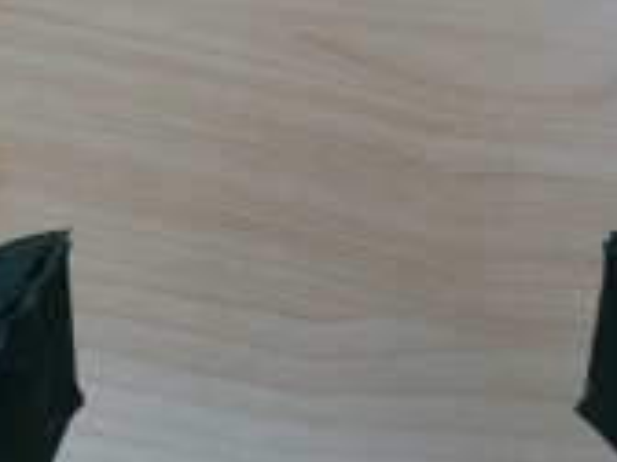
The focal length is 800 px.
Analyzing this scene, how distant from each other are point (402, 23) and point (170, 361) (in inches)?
5.23

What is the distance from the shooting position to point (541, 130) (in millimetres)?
227

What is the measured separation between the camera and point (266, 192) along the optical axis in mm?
212

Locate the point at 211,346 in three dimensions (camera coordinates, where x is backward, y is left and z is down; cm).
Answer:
(-18.5, 2.3, 2.7)

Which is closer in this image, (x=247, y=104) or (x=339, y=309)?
(x=339, y=309)

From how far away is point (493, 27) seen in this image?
0.253m

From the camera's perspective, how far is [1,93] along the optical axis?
23.1cm

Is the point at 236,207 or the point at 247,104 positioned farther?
the point at 247,104

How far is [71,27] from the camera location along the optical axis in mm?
248

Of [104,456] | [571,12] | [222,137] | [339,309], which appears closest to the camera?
[104,456]

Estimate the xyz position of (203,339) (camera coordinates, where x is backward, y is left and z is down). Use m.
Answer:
(-0.186, 0.025, 0.025)

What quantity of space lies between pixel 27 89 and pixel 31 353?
0.551ft

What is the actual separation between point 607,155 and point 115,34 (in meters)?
0.150

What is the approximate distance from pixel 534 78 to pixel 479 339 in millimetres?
91

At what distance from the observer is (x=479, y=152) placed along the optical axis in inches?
8.73

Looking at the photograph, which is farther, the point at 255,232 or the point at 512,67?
the point at 512,67

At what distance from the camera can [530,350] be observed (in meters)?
0.186

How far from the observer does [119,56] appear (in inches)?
9.49

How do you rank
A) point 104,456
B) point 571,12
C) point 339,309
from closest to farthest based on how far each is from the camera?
point 104,456, point 339,309, point 571,12

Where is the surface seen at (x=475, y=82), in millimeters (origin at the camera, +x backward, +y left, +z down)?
(-238, -49, -44)

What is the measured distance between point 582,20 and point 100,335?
17.7 centimetres

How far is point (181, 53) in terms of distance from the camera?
0.243 m
